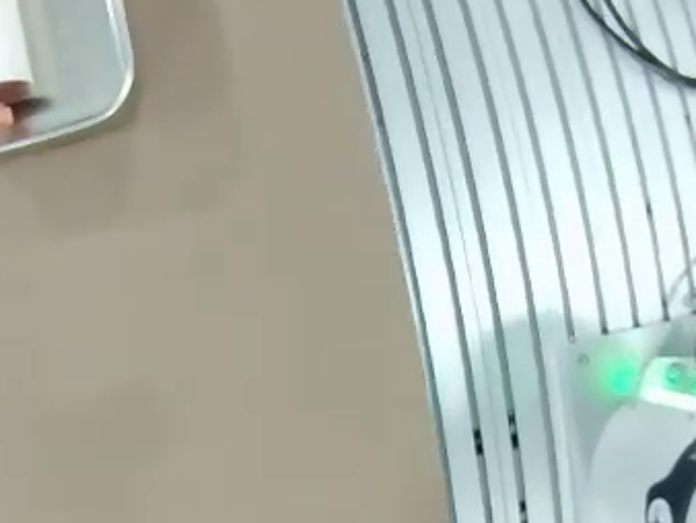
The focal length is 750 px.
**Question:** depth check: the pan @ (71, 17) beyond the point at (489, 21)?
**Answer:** no

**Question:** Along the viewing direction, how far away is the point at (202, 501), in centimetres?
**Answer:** 42.0

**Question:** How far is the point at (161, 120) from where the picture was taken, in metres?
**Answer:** 0.422

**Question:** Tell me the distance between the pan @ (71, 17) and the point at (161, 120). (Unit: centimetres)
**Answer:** 8.8

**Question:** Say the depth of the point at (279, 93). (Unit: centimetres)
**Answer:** 42.8

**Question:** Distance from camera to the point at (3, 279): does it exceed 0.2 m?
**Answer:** yes

